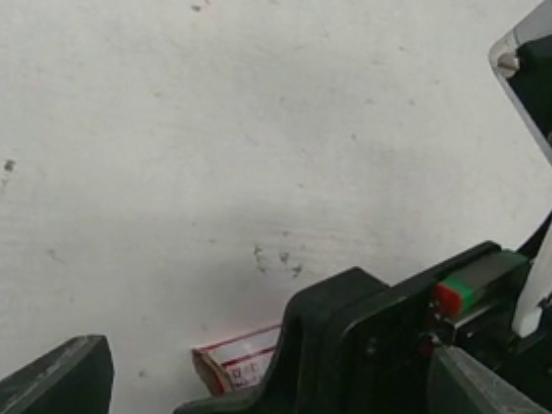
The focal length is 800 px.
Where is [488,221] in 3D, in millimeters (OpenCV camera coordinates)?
(100, 7, 373)

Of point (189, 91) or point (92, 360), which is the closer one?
point (92, 360)

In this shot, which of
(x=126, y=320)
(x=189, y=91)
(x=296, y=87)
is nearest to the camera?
(x=126, y=320)

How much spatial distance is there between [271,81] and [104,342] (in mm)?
193

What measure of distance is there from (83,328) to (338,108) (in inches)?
5.61

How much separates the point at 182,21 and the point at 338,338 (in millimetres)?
183

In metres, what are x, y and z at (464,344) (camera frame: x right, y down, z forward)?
(0.041, 0.030, 0.173)

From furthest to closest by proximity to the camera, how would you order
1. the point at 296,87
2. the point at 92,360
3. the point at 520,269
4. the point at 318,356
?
the point at 296,87 > the point at 520,269 > the point at 318,356 > the point at 92,360

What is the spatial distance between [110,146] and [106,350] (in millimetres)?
144

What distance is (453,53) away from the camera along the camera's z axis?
1.251 ft

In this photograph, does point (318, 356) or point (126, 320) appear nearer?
point (318, 356)

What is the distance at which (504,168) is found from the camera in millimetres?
385

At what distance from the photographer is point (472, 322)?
6.82 inches

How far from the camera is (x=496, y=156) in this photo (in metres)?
0.384

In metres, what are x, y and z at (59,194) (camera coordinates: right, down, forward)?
(-0.072, -0.004, 0.268)

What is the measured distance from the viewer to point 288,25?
0.332m

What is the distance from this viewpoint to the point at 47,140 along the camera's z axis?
270 millimetres

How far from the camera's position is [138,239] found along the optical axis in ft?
0.919

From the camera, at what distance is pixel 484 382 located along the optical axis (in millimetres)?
115

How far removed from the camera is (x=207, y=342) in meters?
0.286

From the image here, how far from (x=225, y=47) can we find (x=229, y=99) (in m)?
0.021
